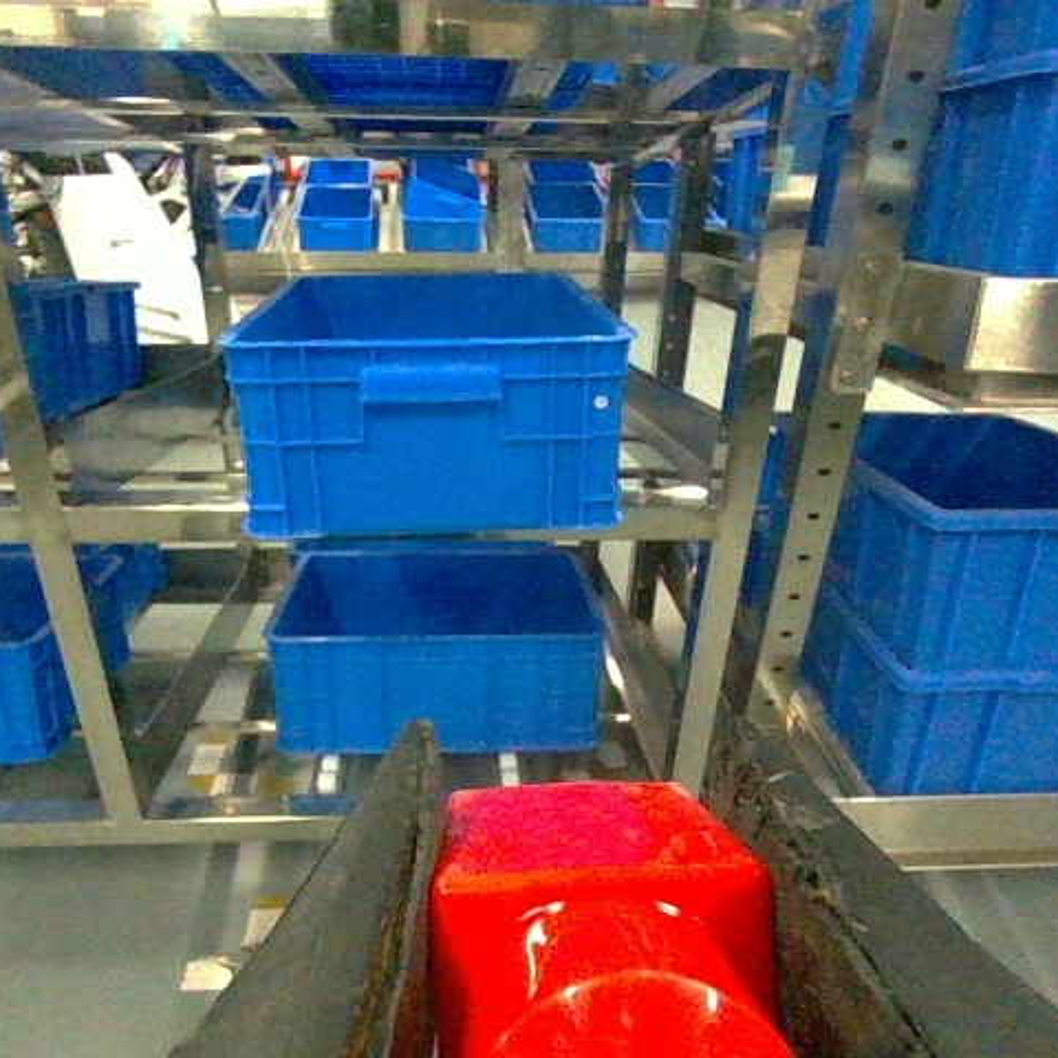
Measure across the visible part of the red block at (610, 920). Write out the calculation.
True size ~ 2.7 cm
Edge pixels: (433, 920), (770, 920)
Apparent size = 770 - 433 = 337 px
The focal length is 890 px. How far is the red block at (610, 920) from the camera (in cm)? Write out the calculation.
Distance = focal length * true size / apparent size = 890 * 2.7 / 337 = 7.1 cm
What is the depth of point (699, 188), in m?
1.32
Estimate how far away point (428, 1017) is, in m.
0.07
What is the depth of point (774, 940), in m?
0.07
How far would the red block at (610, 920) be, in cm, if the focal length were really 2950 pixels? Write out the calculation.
Distance = focal length * true size / apparent size = 2950 * 2.7 / 337 = 23.6 cm
